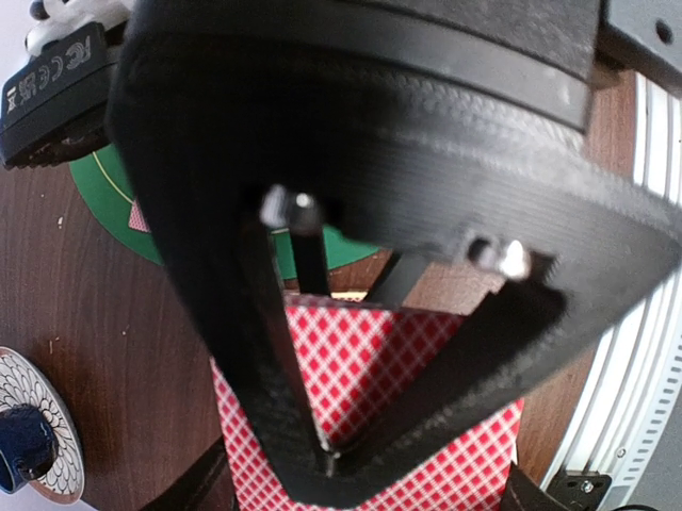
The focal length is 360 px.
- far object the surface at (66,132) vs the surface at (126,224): The surface at (126,224)
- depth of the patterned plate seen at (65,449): 29.6 cm
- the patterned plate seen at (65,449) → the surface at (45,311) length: 17.0 cm
